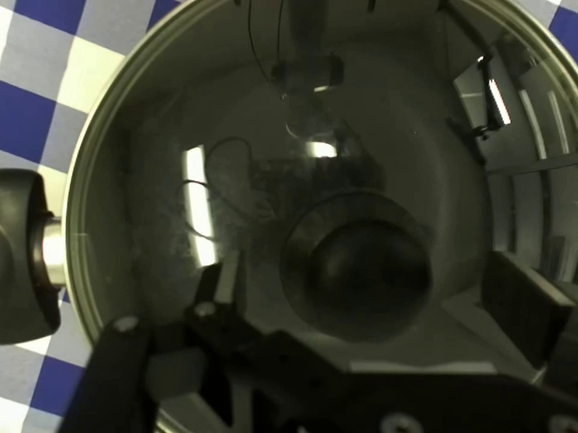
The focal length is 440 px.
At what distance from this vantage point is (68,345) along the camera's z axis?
1.036ft

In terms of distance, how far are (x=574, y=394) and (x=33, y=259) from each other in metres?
0.208

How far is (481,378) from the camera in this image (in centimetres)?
9.6

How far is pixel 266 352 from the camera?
0.309 ft

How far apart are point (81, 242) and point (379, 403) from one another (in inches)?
6.68

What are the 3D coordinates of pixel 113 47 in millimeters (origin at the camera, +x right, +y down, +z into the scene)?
(-112, -108, 281)

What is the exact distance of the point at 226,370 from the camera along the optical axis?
0.329ft

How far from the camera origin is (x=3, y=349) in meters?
0.313

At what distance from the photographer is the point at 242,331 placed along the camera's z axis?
0.107 m

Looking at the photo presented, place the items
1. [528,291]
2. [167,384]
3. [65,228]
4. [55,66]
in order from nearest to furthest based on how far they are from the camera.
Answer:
[167,384] → [528,291] → [65,228] → [55,66]

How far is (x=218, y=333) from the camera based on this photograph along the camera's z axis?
4.24 inches

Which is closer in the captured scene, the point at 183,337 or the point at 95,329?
the point at 183,337

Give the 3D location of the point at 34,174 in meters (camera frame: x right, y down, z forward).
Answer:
(-0.119, -0.020, 0.204)

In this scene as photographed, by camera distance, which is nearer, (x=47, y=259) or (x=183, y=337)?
(x=183, y=337)

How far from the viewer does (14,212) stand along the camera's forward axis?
0.196 metres

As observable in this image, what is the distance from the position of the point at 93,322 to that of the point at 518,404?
0.603 ft

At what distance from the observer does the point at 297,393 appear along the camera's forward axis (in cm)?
8.3

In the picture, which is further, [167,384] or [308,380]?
[167,384]

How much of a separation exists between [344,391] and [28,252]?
0.175 meters

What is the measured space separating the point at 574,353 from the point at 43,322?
21.2cm

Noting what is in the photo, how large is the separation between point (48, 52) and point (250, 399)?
0.275 meters

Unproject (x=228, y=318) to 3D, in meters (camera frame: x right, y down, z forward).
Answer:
(-0.016, 0.026, 0.113)

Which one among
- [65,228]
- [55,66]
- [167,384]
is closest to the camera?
[167,384]
